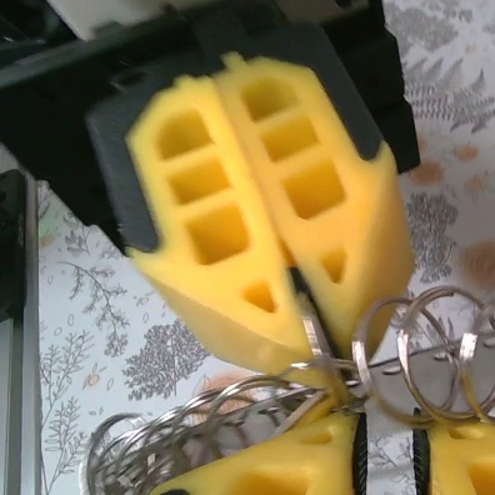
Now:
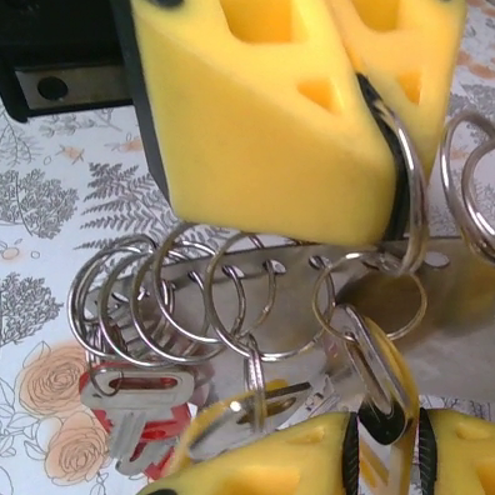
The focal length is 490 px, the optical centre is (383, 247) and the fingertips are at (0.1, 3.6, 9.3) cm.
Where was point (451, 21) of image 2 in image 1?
[376, 184]
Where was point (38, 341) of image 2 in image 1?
[200, 376]
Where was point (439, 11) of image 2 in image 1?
[364, 176]
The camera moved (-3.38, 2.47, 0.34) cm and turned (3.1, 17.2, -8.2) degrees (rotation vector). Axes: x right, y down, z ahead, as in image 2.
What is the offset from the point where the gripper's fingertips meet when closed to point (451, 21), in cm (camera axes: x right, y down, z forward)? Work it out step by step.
Same point in image 1: (376, 184)
Lens distortion: small
Without the rotation = (376, 184) rotated by (-3.1, -17.2, 8.2) degrees = (232, 197)
Shift in x = 232 - 451 = -219 px
Pixels from centre = 232 - 383 = -151 px
Depth = (focal length · move right - pixels from centre · move ahead) / shift = (490 · (-3.38) - (-151) · 0.34) / (-219) = (-1656.2 - (-51.34)) / (-219) = -1604.86 / (-219) = 7.3 cm
Right of the camera = (x - centre x) · depth / focal length = (451 - 383) · 7.3 / 490 = 1.0 cm
Down from the camera = (y - centre y) · depth / focal length = (21 - 247) · 7.3 / 490 = -3.4 cm
From the fingertips = (right, down, depth) - fingertips = (1.0, -3.4, 7.3) - (0.1, 3.6, 9.3) = (0.9, -7.0, -2.0) cm
Would the fingertips close on that exact spot? no
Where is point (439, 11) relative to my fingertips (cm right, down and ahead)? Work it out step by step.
Same point in image 1: (364, 176)
Lens distortion: small
Without the rotation = (364, 176) rotated by (-3.1, -17.2, 8.2) degrees = (221, 187)
Shift in x = 221 - 439 = -218 px
Pixels from centre = 221 - 383 = -162 px
Depth = (focal length · move right - pixels from centre · move ahead) / shift = (490 · (-3.38) - (-162) · 0.34) / (-218) = (-1656.2 - (-55.08)) / (-218) = -1601.12 / (-218) = 7.3 cm
Right of the camera = (x - centre x) · depth / focal length = (439 - 383) · 7.3 / 490 = 0.8 cm
Down from the camera = (y - centre y) · depth / focal length = (11 - 247) · 7.3 / 490 = -3.5 cm
From the fingertips = (right, down, depth) - fingertips = (0.8, -3.5, 7.3) - (0.1, 3.6, 9.3) = (0.7, -7.1, -2.0) cm
Would the fingertips close on that exact spot? no
